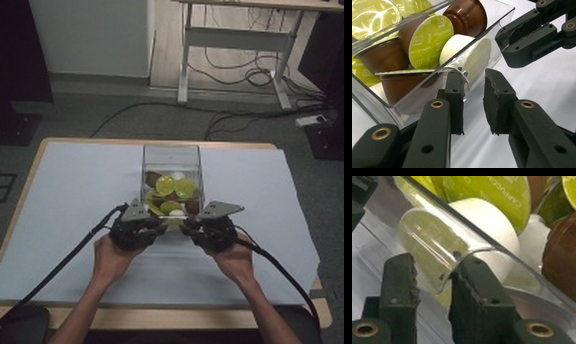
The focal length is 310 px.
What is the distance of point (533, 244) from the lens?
12.0 cm

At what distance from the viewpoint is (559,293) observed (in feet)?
0.302

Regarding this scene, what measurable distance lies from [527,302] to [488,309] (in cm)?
2.5

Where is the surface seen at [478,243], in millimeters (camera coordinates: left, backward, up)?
(-4, -99, 5)

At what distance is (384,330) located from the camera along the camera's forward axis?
2.55 inches

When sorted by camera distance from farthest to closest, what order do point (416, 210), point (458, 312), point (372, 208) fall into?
point (372, 208) → point (416, 210) → point (458, 312)

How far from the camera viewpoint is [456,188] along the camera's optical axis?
0.139m

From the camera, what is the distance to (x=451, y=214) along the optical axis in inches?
4.08

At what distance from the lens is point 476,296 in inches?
3.03

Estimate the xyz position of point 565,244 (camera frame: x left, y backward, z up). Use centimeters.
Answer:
(-3.1, -10.8, 0.5)

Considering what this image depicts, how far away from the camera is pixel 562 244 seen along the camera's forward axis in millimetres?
109

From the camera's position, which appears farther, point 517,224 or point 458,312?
point 517,224

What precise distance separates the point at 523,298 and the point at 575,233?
0.029m

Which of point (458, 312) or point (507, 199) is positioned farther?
point (507, 199)

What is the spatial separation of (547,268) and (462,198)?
0.158ft

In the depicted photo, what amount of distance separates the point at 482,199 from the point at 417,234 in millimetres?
33

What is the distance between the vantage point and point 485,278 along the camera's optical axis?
0.275 ft

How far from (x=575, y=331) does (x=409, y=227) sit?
6.2 centimetres

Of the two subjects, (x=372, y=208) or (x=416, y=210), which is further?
(x=372, y=208)

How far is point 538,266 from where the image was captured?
11.7 cm

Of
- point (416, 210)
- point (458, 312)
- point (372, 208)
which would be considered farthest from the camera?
point (372, 208)

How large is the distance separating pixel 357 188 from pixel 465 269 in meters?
0.057

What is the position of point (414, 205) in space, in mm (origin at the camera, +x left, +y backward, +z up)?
(18, -110, 19)
